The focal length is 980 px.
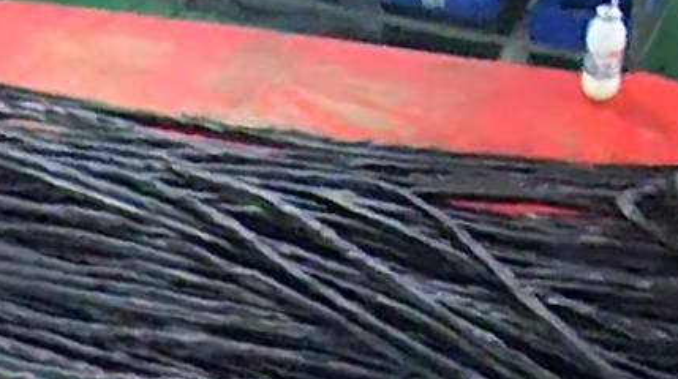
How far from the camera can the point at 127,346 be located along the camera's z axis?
1.095 m

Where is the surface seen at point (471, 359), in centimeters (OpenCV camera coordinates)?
(13.6, 17.4, 99.7)

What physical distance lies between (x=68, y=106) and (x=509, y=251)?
74.2 centimetres

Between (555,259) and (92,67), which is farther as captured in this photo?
(92,67)

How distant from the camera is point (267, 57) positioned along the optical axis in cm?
167.4

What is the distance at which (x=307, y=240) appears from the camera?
1.146 meters

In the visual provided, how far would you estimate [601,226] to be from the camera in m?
1.175

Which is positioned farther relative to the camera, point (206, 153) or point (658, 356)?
point (206, 153)

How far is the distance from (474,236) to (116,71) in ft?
2.747

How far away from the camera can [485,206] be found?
123.9 cm

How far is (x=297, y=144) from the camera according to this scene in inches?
55.21

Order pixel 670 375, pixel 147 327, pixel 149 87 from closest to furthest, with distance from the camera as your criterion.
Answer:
1. pixel 670 375
2. pixel 147 327
3. pixel 149 87

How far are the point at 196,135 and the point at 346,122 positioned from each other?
23.3cm

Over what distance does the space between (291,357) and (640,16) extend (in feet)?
6.912

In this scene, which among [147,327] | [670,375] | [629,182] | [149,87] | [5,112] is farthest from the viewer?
[149,87]

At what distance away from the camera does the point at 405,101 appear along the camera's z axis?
1.495 meters

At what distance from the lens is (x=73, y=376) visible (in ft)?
3.513

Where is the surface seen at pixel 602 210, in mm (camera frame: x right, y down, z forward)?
(328, 27, 1202)

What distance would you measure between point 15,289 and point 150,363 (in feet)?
0.704

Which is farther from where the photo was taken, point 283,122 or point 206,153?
point 283,122

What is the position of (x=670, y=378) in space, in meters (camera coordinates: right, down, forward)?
(0.327, 0.187, 0.953)

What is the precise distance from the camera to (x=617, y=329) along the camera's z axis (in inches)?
40.03

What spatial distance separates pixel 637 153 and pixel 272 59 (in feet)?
2.043
